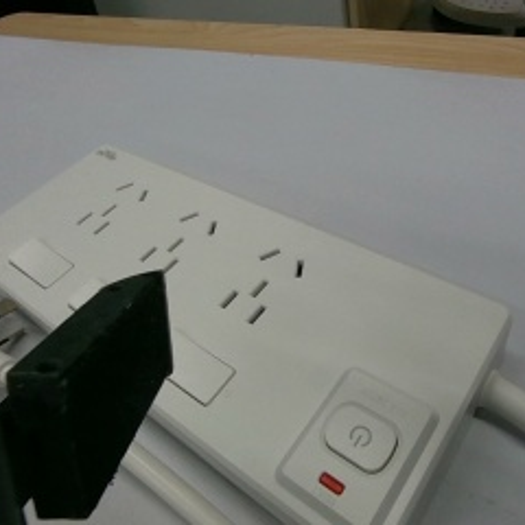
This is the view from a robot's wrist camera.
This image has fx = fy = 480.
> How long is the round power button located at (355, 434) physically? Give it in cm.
Looks like 1.9 cm.
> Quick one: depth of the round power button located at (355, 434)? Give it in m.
I'd estimate 0.125 m.
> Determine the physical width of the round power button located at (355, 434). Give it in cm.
Somewhere near 1.3 cm.
